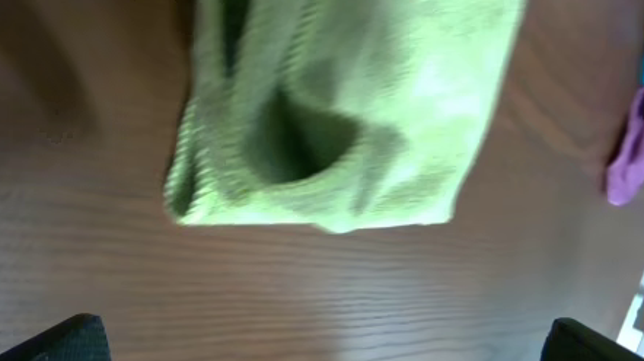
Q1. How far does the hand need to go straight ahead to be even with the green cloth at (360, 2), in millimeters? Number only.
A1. 73

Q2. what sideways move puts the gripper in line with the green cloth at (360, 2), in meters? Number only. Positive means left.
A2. -0.013

